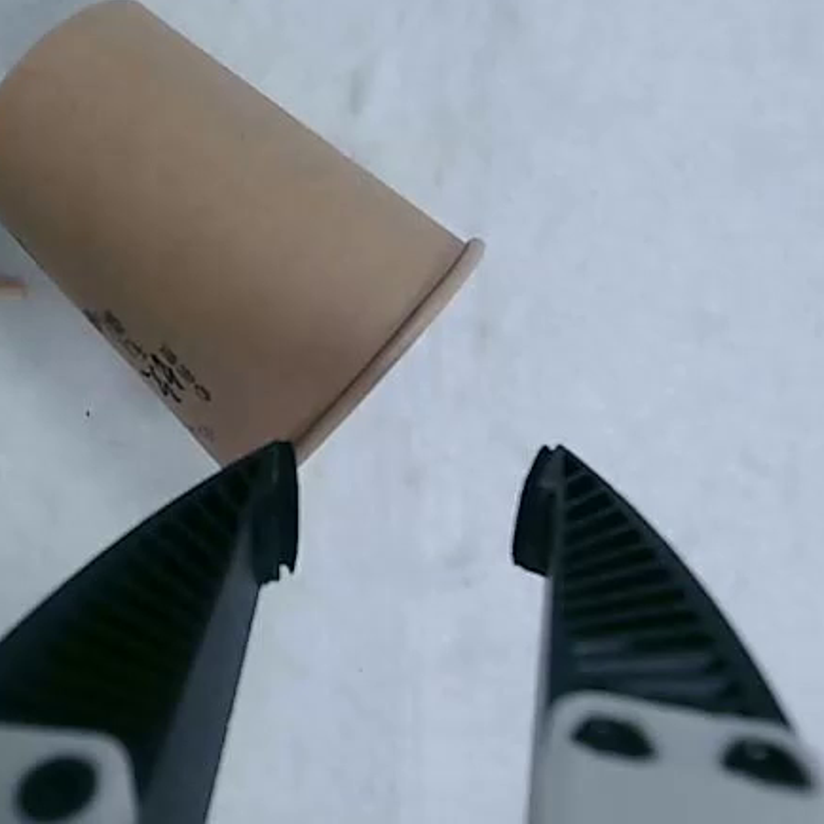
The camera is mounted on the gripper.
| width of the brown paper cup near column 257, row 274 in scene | 2.1in |
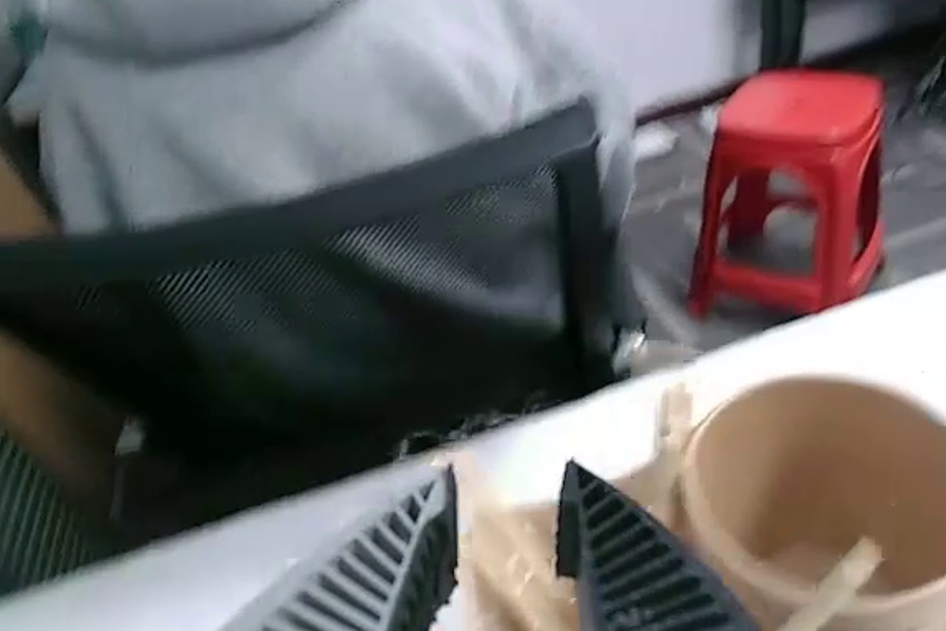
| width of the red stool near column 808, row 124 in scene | 13.8in |
